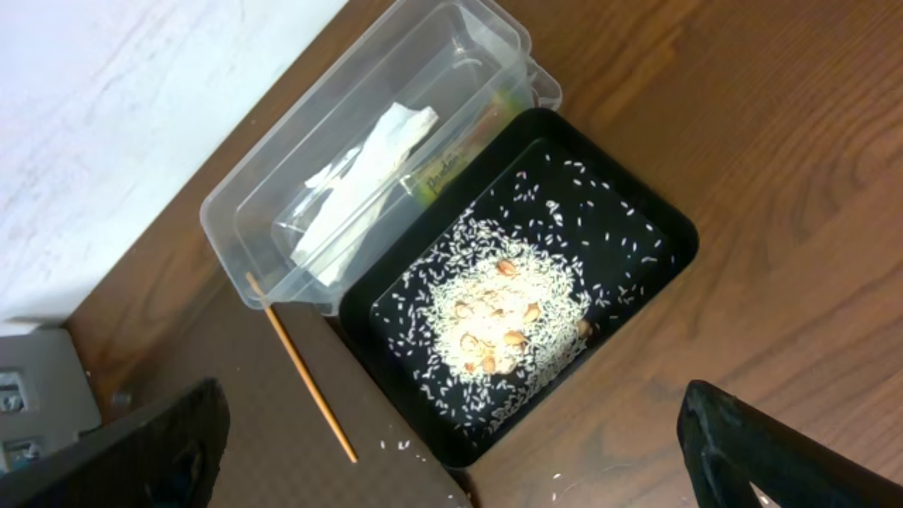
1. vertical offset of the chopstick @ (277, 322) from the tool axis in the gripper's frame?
Down: 0.202 m
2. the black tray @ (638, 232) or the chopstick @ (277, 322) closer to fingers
The black tray
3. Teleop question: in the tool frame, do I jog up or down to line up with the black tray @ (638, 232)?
Down
